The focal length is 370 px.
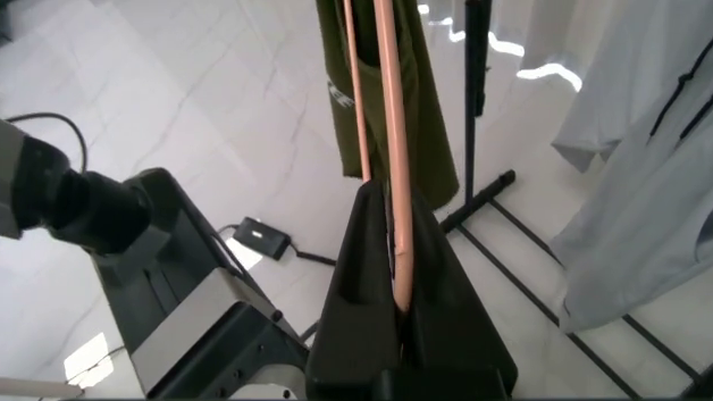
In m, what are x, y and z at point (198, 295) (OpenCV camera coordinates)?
(-0.169, 0.102, 0.392)

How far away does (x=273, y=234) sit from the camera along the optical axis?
1.345 meters

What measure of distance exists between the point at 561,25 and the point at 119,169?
2.031 metres

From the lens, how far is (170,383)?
36.8 centimetres

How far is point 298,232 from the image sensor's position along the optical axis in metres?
1.384

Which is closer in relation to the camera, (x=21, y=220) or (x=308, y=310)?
(x=21, y=220)

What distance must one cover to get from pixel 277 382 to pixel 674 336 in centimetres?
109.3

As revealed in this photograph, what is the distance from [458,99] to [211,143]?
1128 millimetres

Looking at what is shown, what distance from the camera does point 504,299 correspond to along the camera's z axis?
3.589 feet

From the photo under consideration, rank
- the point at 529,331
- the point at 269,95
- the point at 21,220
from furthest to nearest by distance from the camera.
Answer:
1. the point at 269,95
2. the point at 529,331
3. the point at 21,220

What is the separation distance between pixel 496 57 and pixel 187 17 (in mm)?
1947

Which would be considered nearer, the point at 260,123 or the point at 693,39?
the point at 693,39

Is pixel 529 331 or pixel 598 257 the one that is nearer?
pixel 598 257

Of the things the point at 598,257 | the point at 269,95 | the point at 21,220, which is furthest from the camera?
the point at 269,95

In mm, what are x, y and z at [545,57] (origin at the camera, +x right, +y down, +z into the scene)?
(728, -551, 1410)

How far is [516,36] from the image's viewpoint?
147.7cm

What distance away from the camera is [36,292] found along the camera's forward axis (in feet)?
5.191

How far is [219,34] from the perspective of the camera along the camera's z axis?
2158 mm

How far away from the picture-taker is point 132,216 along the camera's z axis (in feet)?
1.428

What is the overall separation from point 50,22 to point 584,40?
3687mm

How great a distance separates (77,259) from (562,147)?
1.884m

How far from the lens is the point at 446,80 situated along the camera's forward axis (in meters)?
1.552

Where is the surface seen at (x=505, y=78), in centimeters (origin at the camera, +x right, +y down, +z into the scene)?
(60.1, -48.9, 147.8)
